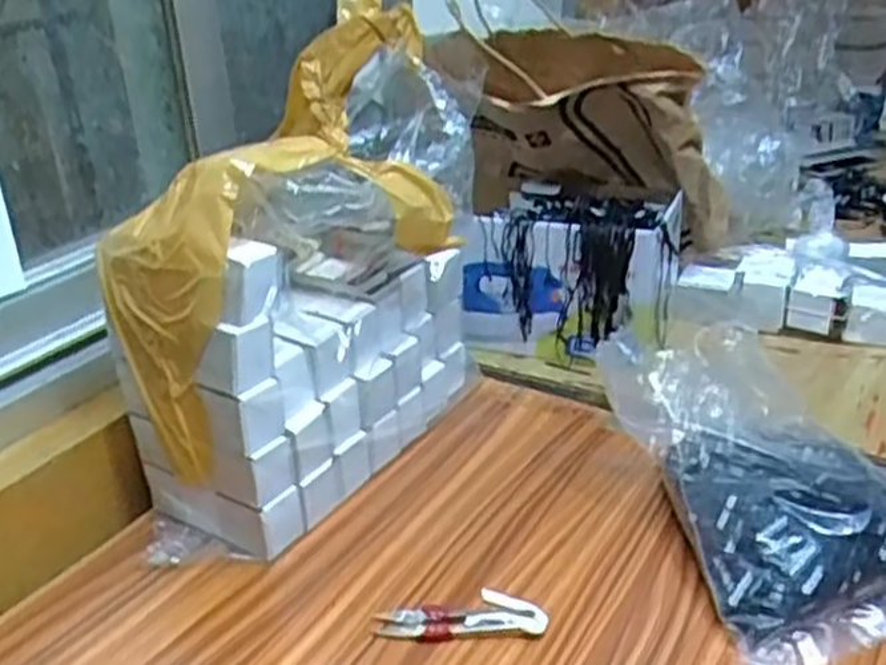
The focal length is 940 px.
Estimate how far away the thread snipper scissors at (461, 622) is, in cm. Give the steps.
Edges: (375, 618), (546, 612)
Actual size parallel to the image plane ~ 10.9 cm
Size in the image = sqrt((546 - 375)**2 + (618 - 612)**2) = 171 px
Depth = focal length * actual size / size in the image = 940 * 10.9 / 171 = 59.9 cm
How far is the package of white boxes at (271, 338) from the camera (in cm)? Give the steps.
Edges: (277, 144), (277, 556)
Actual size parallel to the image plane ~ 31.0 cm
Size in the image = 556 - 144 = 412 px
Depth = focal length * actual size / size in the image = 940 * 31.0 / 412 = 70.7 cm
